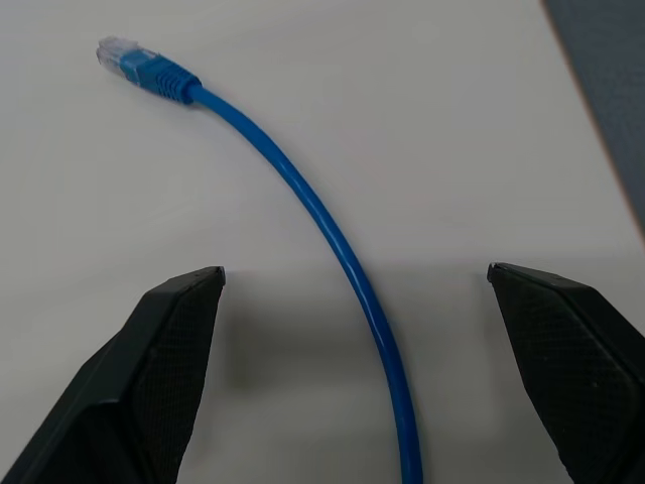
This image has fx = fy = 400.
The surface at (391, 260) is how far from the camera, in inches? 4.2 inches
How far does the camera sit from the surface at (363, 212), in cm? 11.0 centimetres
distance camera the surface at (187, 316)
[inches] 3.0 inches
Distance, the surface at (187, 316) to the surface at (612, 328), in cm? 7.5 centimetres
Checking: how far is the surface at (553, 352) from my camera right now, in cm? 7.3 centimetres
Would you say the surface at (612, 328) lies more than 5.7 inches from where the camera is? no
